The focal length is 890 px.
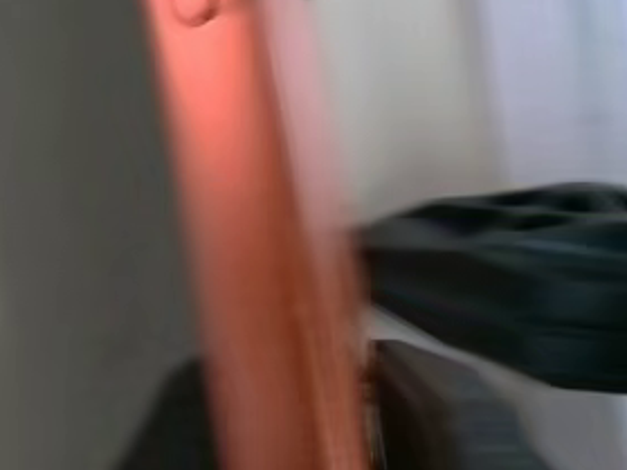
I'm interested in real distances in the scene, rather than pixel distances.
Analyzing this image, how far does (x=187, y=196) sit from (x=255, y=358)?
0.040 feet

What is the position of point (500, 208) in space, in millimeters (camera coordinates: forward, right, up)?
(149, 30, 4)

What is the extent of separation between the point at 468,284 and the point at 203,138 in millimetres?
86

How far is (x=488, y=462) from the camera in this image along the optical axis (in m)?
0.069

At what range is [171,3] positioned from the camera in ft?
0.205

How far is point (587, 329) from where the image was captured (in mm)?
140

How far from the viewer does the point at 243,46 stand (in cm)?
6.2

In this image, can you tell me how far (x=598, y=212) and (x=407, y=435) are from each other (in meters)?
0.086

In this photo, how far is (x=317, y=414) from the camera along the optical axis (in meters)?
0.060

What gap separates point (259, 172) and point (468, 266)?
0.083 metres

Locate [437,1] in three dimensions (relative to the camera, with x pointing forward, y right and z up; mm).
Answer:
(225, 30, 57)

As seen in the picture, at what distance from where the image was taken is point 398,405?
77 millimetres

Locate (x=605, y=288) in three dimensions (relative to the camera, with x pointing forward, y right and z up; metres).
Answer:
(0.139, 0.044, -0.008)

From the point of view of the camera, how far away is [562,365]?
13.9 centimetres

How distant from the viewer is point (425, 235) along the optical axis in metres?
0.145

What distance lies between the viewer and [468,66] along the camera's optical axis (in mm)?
238
